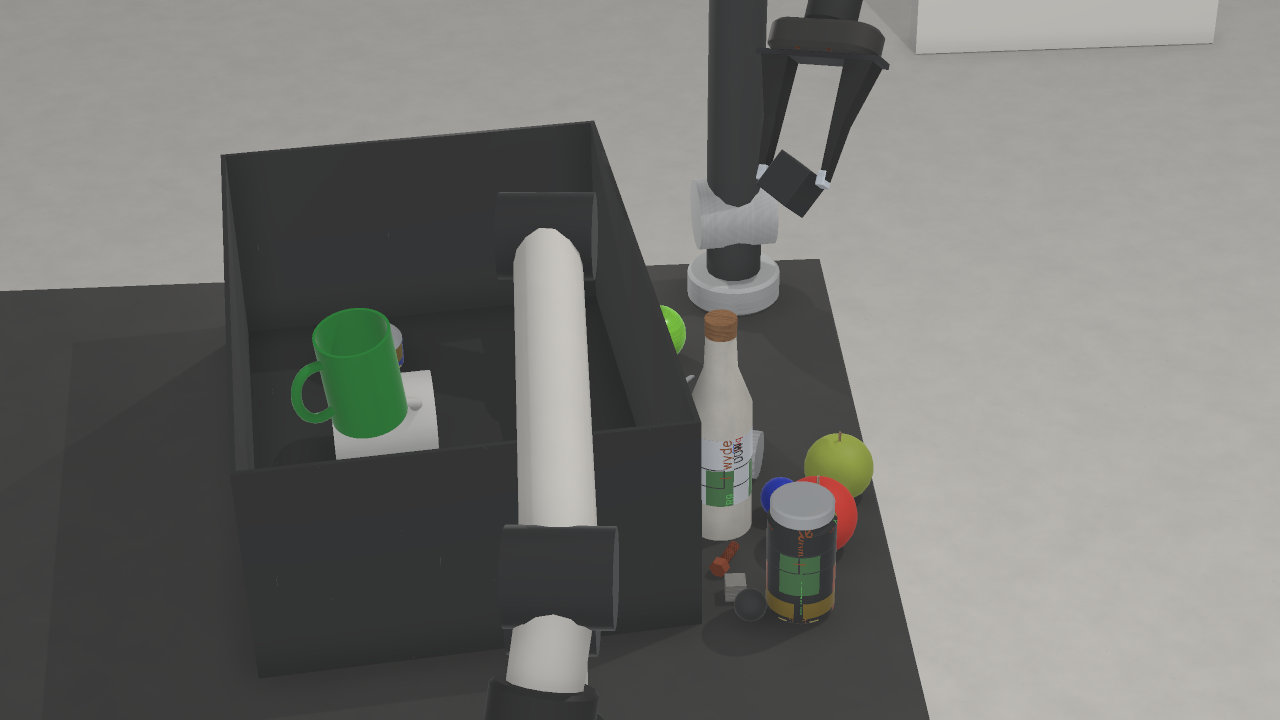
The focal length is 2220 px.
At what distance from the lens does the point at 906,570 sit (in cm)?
316.8

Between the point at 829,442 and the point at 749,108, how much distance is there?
40.6cm

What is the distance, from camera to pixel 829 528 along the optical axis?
6.456ft

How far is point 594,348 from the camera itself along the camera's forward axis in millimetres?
2420

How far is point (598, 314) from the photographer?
2481 millimetres

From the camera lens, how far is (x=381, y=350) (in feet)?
6.79

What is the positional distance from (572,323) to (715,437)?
1.649 feet

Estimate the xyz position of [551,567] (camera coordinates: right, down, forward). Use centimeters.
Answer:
(-5.6, 13.1, 140.6)

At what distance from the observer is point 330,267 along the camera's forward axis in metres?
2.44

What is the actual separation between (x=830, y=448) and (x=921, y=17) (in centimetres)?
261.7

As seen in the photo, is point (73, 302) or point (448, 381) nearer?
point (448, 381)

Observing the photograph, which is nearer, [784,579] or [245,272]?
[784,579]

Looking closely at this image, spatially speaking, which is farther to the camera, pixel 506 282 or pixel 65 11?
pixel 65 11

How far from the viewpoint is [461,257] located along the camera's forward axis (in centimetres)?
246.0

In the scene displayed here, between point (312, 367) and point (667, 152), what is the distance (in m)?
2.29

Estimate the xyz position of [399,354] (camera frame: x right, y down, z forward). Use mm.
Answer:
(-257, -6, 2378)

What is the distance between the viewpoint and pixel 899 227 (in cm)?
402.5

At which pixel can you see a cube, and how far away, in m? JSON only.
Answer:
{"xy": [790, 183], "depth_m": 2.075}

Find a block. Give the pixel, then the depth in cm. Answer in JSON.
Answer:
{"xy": [733, 585], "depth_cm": 203.7}
